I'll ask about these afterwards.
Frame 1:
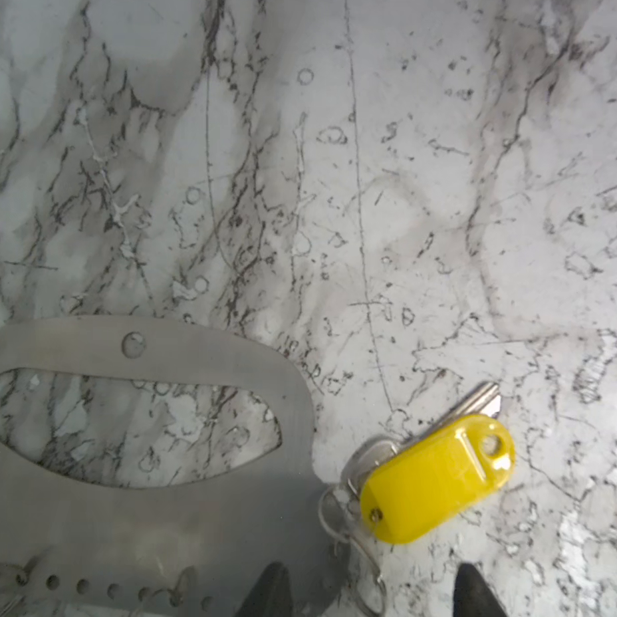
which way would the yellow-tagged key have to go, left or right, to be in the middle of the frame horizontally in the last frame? left
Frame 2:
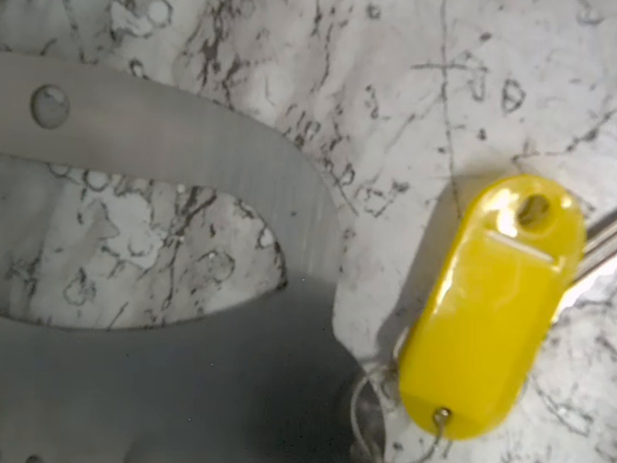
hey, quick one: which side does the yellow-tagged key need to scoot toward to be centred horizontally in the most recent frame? left
